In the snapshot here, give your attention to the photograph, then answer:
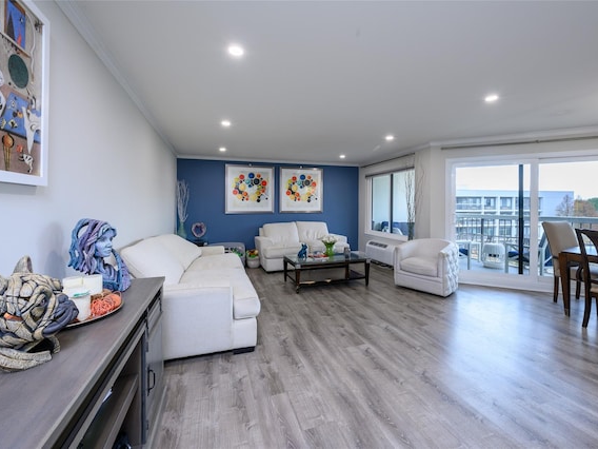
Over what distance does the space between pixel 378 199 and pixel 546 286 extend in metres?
3.60

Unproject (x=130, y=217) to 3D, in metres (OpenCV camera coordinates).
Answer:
(-1.63, -0.06, 2.85)

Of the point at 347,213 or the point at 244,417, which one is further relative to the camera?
the point at 347,213

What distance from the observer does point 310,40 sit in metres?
1.93

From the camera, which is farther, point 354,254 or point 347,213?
point 347,213

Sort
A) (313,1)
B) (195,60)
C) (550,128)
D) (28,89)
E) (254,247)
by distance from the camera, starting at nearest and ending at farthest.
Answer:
(28,89), (313,1), (195,60), (550,128), (254,247)

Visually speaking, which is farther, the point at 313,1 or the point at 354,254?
the point at 354,254

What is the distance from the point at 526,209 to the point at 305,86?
159 inches

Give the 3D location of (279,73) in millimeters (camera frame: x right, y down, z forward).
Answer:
(-157, -1268, 2402)

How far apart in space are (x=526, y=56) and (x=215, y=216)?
5695mm

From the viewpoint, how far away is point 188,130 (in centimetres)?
423

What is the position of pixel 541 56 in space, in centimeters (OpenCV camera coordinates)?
(183, -126, 204)

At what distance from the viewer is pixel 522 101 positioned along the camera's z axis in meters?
2.92

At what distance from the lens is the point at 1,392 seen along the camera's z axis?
0.70 m

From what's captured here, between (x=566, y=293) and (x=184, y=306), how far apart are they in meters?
4.21

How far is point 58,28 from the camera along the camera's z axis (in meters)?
1.60

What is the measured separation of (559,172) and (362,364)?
14.2 ft

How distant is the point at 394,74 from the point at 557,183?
3.67m

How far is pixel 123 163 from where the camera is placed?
265 centimetres

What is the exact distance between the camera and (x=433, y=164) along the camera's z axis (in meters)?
4.82

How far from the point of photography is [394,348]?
2.52 metres

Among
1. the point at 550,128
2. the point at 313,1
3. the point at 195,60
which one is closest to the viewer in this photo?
the point at 313,1

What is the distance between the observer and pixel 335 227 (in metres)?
7.24
